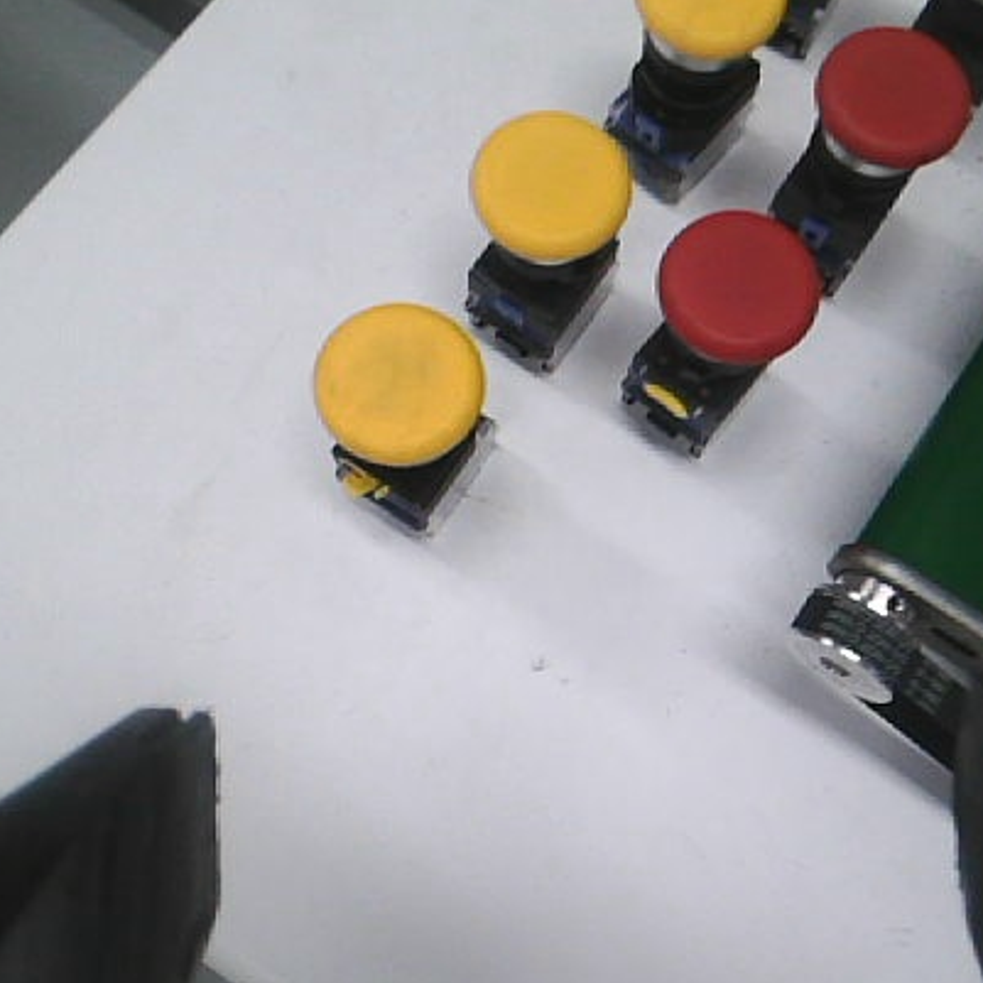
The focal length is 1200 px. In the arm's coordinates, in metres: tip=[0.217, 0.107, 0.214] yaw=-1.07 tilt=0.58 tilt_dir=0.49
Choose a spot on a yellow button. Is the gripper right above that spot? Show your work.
Yellow button: pixel (400, 371)
Going straight down, the gripper lands at: (558, 810)
Offset right in the picture ~ -0.040 m
Offset up in the picture ~ 0.096 m
Picture right, in the arm's axes = (cos(yaw), sin(yaw)) = (cos(-1.07), sin(-1.07)) = (0.480, -0.877)
Picture up, in the arm's axes = (-sin(yaw), cos(yaw)) = (0.877, 0.480)
Move = offset right * picture right + offset up * picture up = -0.040 * (0.480, -0.877) + 0.096 * (0.877, 0.480) = (0.065, 0.081) m
New position = tip + move = (0.217, 0.107) + (0.065, 0.081) = (0.282, 0.188) m
Length of the move = sqrt(0.065**2 + 0.081**2) = 0.104 m
Lined up (within 0.02 m)? 0.104 >= 0.02, so no
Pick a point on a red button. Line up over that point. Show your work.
Red button: pixel (739, 278)
Going straight down, the gripper lands at: (558, 810)
Offset right in the picture ~ 0.037 m
Offset up in the picture ~ 0.123 m
Picture right, in the arm's axes = (cos(yaw), sin(yaw)) = (cos(-1.07), sin(-1.07)) = (0.480, -0.877)
Picture up, in the arm's axes = (-sin(yaw), cos(yaw)) = (0.877, 0.480)
Move = offset right * picture right + offset up * picture up = 0.037 * (0.480, -0.877) + 0.123 * (0.877, 0.480) = (0.126, 0.027) m
New position = tip + move = (0.217, 0.107) + (0.126, 0.027) = (0.343, 0.134) m
Length of the move = sqrt(0.126**2 + 0.027**2) = 0.129 m
Lined up already (within 0.02 m)? 0.129 >= 0.02, so no
